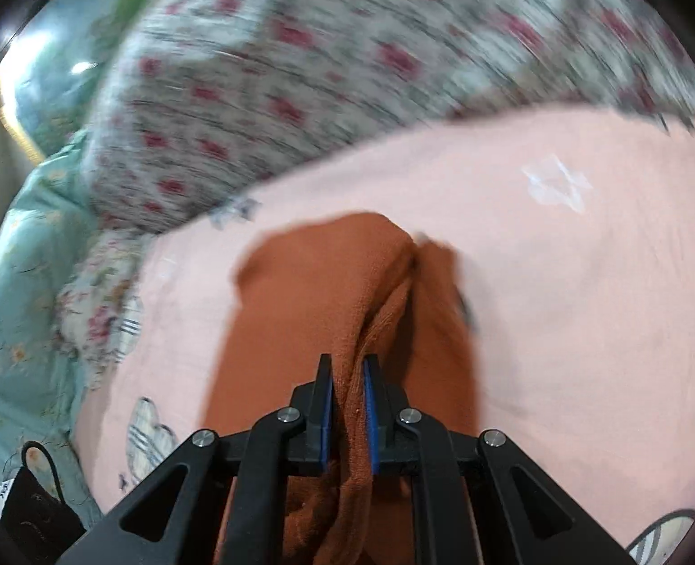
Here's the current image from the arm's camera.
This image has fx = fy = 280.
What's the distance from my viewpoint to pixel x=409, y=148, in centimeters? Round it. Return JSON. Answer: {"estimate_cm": 25}
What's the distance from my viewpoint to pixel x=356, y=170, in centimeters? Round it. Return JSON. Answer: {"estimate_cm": 28}
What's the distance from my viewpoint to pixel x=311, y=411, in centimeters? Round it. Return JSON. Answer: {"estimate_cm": 8}
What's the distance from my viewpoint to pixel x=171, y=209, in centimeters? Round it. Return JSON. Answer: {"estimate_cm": 47}
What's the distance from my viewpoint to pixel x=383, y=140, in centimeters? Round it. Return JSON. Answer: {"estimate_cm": 28}
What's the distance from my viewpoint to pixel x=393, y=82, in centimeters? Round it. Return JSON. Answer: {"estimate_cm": 23}
